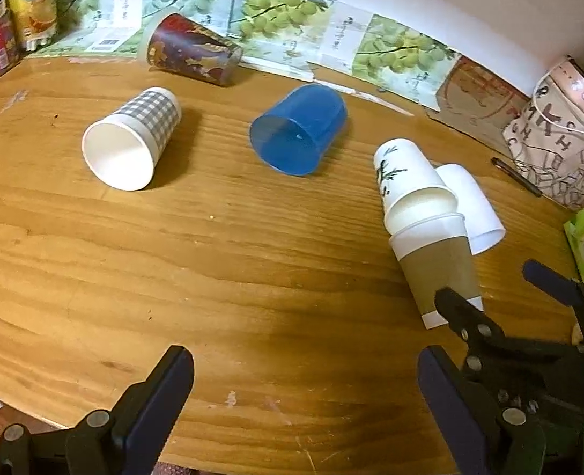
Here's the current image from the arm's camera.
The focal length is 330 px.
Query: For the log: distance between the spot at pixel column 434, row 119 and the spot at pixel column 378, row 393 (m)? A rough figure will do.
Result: 0.42 metres.
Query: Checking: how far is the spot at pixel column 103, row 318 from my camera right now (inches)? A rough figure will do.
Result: 8 inches.
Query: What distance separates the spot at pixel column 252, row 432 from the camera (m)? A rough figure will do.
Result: 0.19 metres.
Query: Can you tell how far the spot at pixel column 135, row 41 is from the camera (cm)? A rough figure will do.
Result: 41 centimetres.
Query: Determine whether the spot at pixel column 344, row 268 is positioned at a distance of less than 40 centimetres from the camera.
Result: Yep.
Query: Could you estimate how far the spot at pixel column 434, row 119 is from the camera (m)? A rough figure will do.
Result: 0.46 metres.
